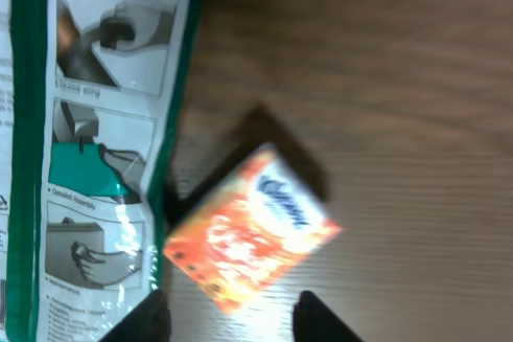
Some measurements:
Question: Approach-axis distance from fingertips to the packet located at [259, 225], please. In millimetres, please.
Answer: 61 millimetres from the fingertips.

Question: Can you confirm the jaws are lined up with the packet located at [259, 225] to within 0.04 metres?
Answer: yes

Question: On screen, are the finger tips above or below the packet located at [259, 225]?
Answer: In the image, the finger tips are below the packet located at [259, 225].

